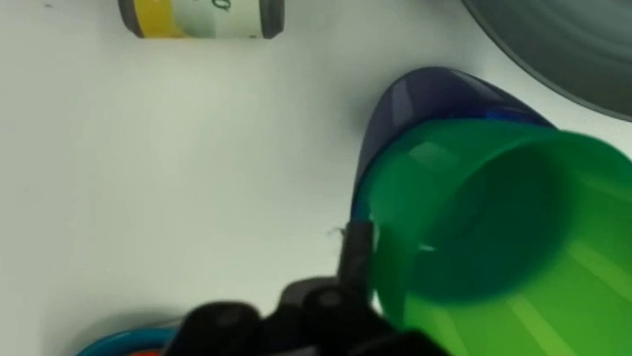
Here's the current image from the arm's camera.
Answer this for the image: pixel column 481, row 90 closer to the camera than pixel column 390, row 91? Yes.
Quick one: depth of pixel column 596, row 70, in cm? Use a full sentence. From the look of it, pixel column 596, row 70 is 23.5 centimetres from the camera.
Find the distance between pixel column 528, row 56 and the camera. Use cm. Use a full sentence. From the look of it, pixel column 528, row 56 is 22.2 centimetres from the camera.
